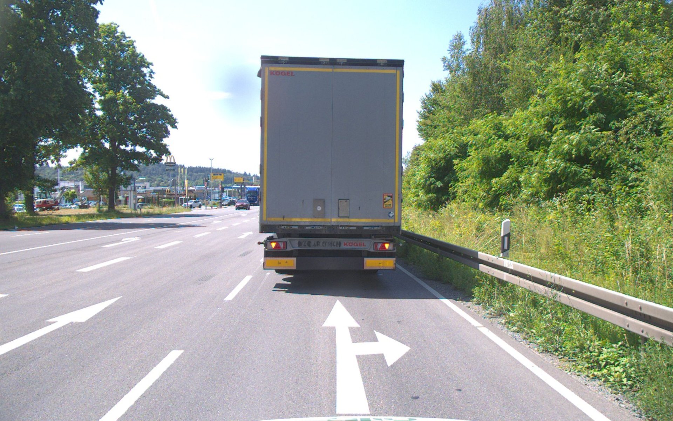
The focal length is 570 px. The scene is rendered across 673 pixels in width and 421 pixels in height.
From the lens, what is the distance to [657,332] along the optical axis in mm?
4744

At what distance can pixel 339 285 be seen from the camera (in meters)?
10.7

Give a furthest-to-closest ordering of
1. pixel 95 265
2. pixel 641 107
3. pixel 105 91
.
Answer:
pixel 105 91, pixel 641 107, pixel 95 265

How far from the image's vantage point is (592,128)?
15833 mm

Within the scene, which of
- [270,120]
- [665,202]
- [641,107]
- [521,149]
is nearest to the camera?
[270,120]

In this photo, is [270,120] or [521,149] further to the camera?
[521,149]

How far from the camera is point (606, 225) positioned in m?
11.7

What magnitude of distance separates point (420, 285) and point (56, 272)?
7674mm

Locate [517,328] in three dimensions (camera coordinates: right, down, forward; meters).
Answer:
(2.25, 1.48, 7.26)

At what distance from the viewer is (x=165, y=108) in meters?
58.8

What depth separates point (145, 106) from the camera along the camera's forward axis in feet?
186

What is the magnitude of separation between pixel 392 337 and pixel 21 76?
32.1 meters

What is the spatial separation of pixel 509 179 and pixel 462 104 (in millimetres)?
18184

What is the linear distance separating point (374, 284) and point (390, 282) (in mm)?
355

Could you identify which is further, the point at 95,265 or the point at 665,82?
the point at 665,82

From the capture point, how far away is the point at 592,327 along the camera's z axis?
19.4 ft

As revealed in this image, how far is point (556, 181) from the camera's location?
17.3 metres

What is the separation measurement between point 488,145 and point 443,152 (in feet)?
22.6

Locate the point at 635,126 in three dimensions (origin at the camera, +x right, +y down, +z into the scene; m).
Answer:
(8.32, -2.17, 16.02)

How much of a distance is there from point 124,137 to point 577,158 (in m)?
50.6

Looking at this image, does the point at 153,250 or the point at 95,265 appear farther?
the point at 153,250

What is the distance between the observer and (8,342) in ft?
20.2

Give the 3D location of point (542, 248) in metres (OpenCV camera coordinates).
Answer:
(4.91, 0.96, 13.85)
